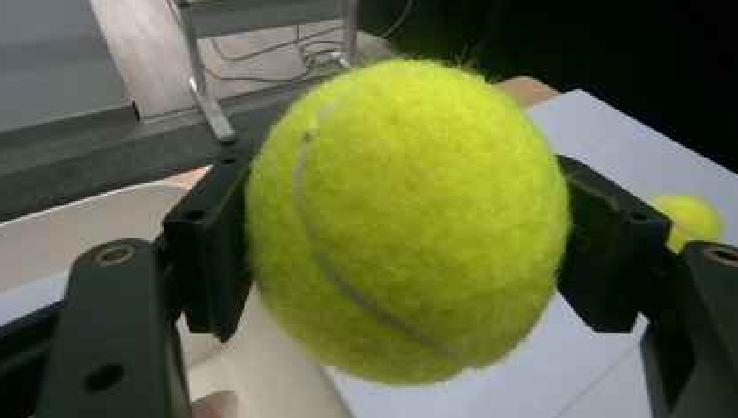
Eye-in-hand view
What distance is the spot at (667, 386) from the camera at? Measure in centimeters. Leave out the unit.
6
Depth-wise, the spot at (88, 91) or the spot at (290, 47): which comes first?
spot at (88, 91)
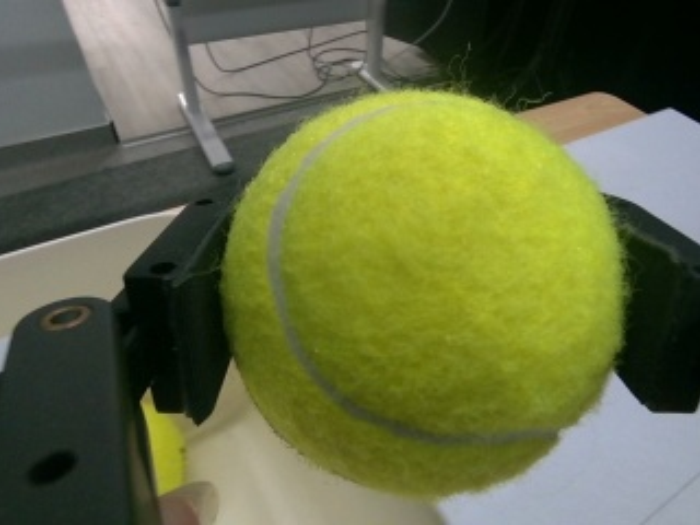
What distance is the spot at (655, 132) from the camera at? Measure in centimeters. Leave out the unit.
56
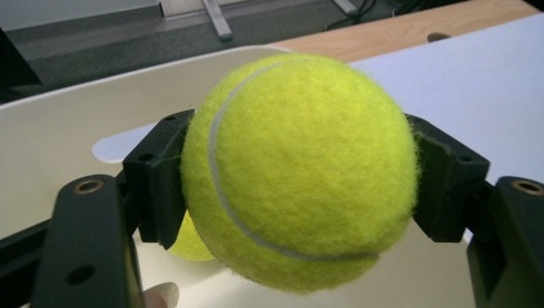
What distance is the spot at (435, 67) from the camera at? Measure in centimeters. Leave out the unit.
39
